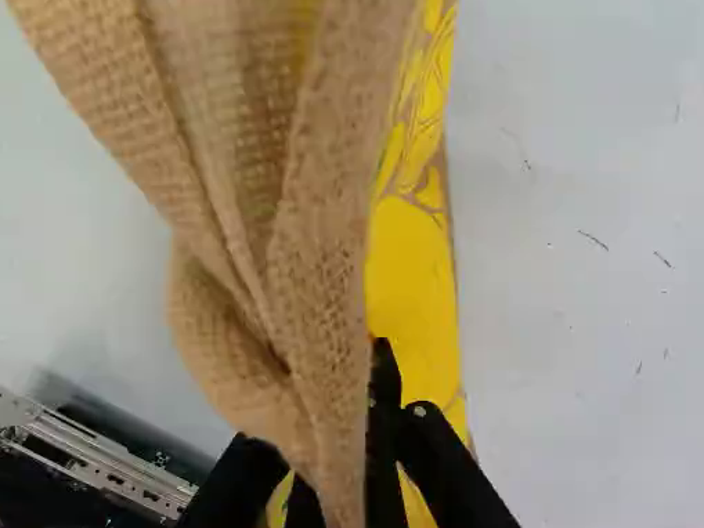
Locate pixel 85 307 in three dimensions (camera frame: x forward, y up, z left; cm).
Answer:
(40.9, -5.6, 33.9)

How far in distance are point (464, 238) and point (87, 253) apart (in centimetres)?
43.4

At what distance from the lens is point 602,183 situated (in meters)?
0.343

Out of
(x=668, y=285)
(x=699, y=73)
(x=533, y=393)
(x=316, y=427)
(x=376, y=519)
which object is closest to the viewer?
(x=376, y=519)

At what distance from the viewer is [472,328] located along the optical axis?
1.349 ft

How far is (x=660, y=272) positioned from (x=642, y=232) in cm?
6.1

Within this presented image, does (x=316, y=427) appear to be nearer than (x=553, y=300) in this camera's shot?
Yes

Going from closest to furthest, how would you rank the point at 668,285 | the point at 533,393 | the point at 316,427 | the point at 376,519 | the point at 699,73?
1. the point at 376,519
2. the point at 316,427
3. the point at 699,73
4. the point at 668,285
5. the point at 533,393

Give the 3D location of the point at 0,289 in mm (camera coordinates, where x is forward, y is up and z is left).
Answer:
(401, -32, 445)

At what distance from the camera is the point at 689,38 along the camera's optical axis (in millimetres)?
294

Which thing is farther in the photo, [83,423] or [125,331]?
[83,423]

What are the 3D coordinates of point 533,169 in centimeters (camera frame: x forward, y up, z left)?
(33.9, 9.5, -18.2)

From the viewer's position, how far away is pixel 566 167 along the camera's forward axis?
33.8 centimetres

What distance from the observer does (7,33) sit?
0.972 ft

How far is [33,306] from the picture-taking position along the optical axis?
40.9cm

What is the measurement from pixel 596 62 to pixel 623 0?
49mm

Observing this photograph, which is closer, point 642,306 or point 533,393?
point 642,306

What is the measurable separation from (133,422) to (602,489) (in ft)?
2.466

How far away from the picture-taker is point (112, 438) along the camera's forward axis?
0.496 m

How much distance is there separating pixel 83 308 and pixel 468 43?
52.3cm

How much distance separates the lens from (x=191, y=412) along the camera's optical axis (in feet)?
1.560

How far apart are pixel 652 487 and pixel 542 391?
309 mm

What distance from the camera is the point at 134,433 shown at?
492mm
